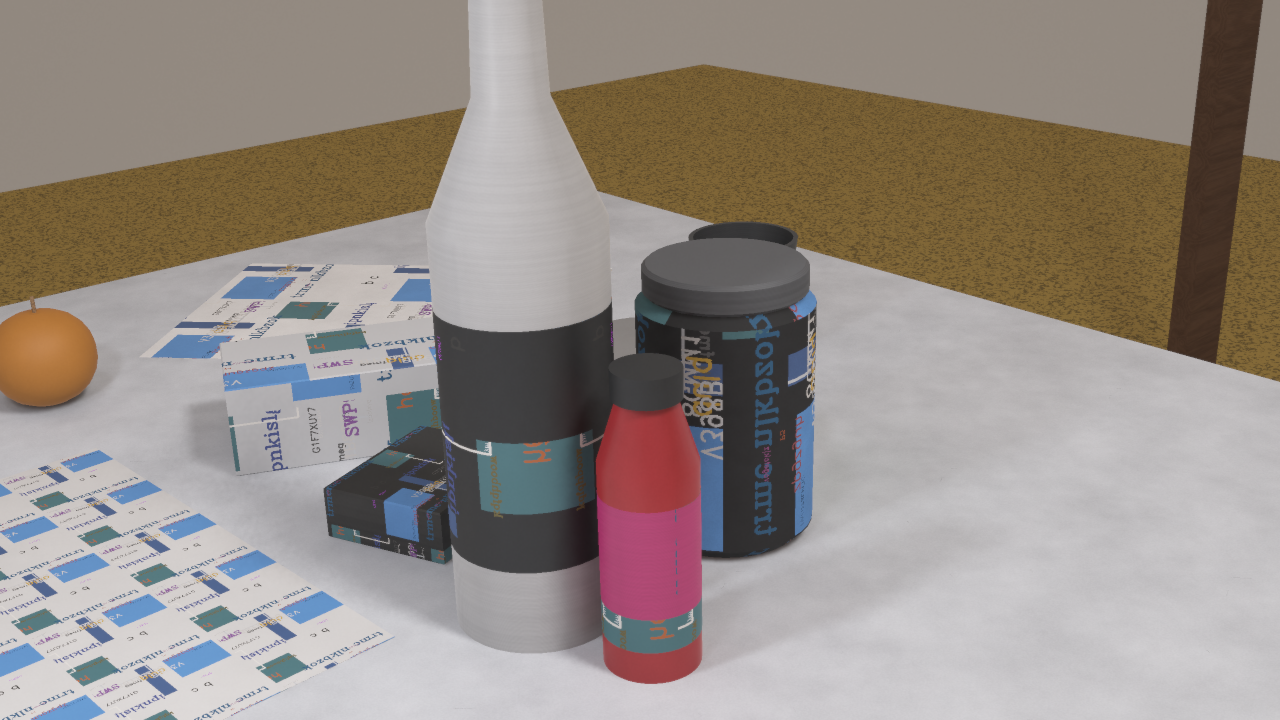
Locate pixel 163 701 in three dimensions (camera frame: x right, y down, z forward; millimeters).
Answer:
(-199, 143, 604)

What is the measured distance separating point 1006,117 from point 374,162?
98.22 inches

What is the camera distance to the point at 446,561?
0.707 metres

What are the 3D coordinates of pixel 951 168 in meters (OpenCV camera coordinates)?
(1.083, -0.666, 5.020)

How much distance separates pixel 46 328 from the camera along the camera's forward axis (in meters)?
0.881

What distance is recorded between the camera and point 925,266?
4002mm

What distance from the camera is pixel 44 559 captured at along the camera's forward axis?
72.1 cm

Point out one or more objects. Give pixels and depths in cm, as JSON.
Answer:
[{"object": "box", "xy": [328, 393], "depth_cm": 80.4}, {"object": "bottle", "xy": [649, 524], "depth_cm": 58.0}]

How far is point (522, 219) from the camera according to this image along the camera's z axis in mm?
564

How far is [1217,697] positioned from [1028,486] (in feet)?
0.644

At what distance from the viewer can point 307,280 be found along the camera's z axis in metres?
1.132

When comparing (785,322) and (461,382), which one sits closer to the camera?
(461,382)

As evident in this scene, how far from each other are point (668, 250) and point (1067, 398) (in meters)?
0.310

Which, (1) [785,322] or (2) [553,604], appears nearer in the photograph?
(2) [553,604]

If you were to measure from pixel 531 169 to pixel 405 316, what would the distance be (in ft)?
1.639

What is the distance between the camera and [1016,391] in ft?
2.924

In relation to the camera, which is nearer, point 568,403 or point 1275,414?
point 568,403

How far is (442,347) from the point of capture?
598 millimetres
